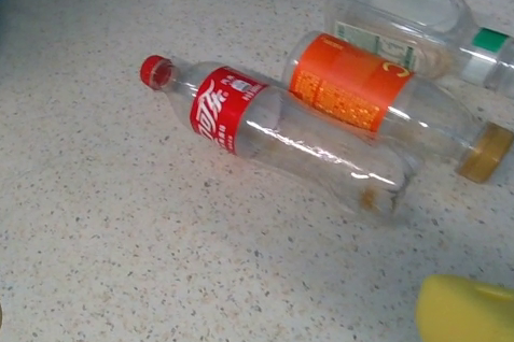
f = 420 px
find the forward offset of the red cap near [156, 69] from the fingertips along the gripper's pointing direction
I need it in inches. To be level with the red cap near [156, 69], the gripper must still advance 12 in.
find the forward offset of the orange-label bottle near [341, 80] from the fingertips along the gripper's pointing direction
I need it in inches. To be level with the orange-label bottle near [341, 80], the gripper must still advance 9 in.
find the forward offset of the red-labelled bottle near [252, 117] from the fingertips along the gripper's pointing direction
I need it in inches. To be level with the red-labelled bottle near [252, 117], the gripper must still advance 8 in.
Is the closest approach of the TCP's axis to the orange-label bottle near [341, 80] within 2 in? no
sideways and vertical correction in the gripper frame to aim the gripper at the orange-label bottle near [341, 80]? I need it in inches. Aligning the claw with the orange-label bottle near [341, 80] in the gripper frame takes 4 in to the right and 1 in down.
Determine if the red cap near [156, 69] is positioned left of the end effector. yes
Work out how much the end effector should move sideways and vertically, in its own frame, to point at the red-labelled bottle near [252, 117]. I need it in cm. Aligning the claw with the red-labelled bottle near [252, 117] in gripper coordinates takes 4 cm to the right and 5 cm down.
